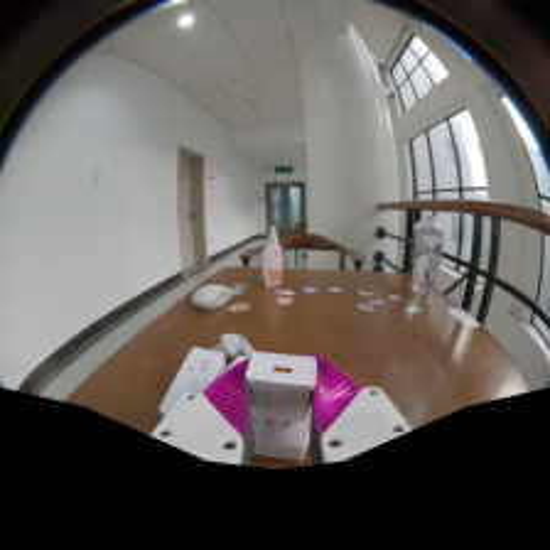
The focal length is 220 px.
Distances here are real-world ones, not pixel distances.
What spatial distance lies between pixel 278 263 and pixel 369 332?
289 mm

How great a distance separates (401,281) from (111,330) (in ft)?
7.339

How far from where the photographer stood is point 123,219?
5.816ft

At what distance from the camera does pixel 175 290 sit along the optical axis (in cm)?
264.9

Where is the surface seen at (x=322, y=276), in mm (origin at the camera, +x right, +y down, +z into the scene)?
(143, 6, 638)

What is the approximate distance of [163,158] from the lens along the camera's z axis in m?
2.265

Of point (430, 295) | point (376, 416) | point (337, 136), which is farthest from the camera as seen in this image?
point (337, 136)

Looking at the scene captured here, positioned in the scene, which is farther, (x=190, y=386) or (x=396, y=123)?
(x=396, y=123)

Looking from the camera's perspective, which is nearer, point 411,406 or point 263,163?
point 411,406

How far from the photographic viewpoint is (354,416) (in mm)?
74

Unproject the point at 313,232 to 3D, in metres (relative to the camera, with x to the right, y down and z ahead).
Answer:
(0.310, -0.349, 1.734)

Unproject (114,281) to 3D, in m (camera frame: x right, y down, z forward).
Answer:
(-1.604, 0.068, 1.686)

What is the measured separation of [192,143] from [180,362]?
3.763 m

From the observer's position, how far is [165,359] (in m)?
0.261

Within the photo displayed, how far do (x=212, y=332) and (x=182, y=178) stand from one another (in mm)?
3433

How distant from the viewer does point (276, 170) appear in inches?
266.06

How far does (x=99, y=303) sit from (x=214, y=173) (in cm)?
340.6

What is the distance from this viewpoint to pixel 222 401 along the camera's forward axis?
9.3 centimetres

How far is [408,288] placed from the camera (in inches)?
20.56

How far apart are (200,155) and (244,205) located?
2873 mm

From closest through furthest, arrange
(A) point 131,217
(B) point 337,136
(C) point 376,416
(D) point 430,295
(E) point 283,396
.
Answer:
(C) point 376,416 → (E) point 283,396 → (D) point 430,295 → (B) point 337,136 → (A) point 131,217

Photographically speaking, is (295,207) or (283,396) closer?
(283,396)

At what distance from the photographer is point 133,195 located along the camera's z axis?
73.57 inches
